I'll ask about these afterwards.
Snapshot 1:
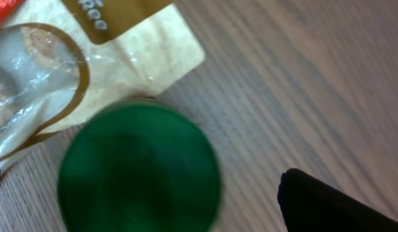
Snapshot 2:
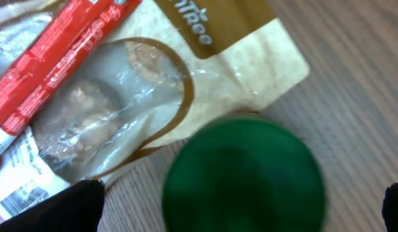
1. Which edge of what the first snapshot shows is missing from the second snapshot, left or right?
right
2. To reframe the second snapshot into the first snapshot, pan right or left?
right
